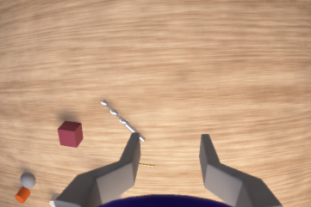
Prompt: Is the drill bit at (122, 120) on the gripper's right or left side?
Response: left

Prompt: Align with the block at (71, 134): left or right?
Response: left

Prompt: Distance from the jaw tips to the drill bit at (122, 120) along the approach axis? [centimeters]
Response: 23.9

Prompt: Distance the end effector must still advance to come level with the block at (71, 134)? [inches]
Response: 8.3

